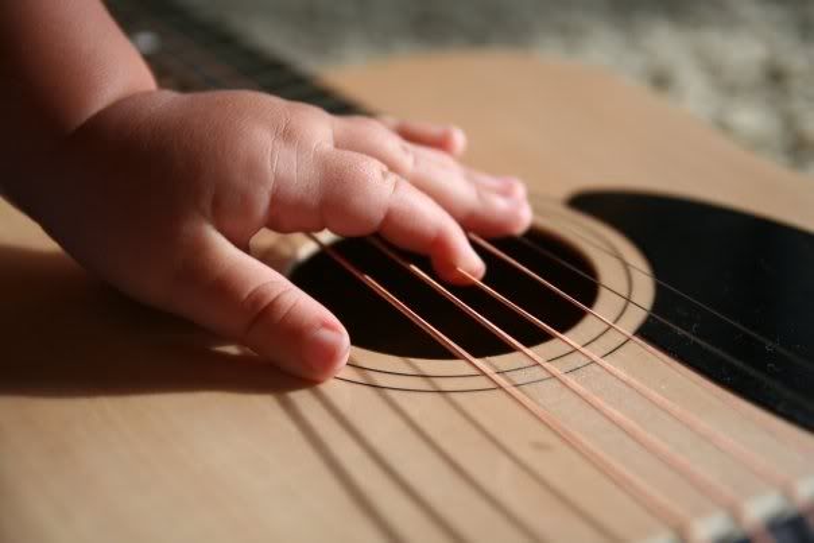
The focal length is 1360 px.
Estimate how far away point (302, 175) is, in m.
0.328
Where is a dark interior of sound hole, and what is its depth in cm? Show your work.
Pixel: (444, 313)
Edge pixels: (295, 283), (595, 294)
Size in pixels = √((595 - 295)² + (294 - 283)²) = 300 px
True size ≈ 8.5 cm
Distance from the camera = focal length × true size / size in pixels = 1360 × 8.5 / 300 = 38.5 cm
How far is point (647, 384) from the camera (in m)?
0.309
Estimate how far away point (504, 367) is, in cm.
31.5
